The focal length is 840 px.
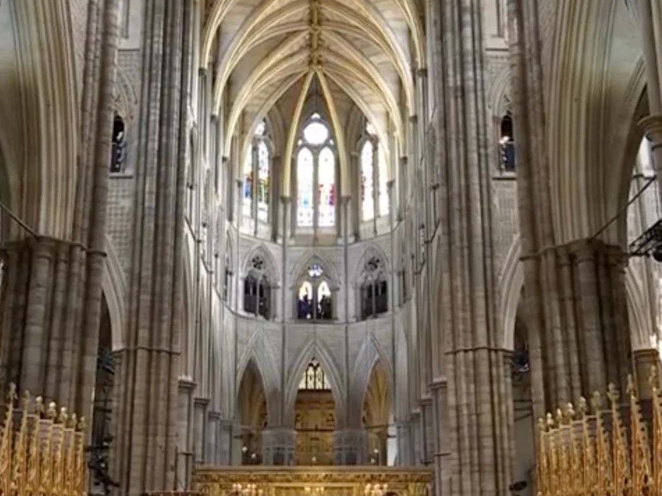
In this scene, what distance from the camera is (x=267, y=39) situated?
3373cm

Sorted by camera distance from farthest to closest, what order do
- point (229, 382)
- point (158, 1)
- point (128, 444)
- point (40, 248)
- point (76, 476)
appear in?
point (229, 382) > point (158, 1) > point (128, 444) > point (40, 248) > point (76, 476)

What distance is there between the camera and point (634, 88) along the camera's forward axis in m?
15.8

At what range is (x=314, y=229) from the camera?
38.3 metres

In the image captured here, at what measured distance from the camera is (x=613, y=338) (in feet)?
45.8

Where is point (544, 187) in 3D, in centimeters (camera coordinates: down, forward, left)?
(-108, 1506, -380)

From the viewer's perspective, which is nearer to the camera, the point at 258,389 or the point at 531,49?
the point at 531,49

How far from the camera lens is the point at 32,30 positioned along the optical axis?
14.2m

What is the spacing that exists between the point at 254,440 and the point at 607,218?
2530cm

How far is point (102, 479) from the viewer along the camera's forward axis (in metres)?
16.4

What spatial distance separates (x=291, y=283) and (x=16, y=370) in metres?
24.4

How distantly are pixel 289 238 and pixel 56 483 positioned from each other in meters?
27.5

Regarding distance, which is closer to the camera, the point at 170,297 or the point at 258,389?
the point at 170,297

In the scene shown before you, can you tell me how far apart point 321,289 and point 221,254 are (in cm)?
620

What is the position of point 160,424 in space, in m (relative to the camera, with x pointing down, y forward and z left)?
(3.97, 18.54, 3.85)

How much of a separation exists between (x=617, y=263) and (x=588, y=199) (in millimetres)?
1353

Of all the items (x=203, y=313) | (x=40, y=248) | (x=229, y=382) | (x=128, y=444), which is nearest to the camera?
(x=40, y=248)

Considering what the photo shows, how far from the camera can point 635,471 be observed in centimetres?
836

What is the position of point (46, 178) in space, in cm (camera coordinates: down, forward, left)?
(-121, 1451, 497)

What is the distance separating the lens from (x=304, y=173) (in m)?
38.9

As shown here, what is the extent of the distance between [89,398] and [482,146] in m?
11.1

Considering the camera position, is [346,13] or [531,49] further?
[346,13]

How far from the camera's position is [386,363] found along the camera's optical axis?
35.0 m
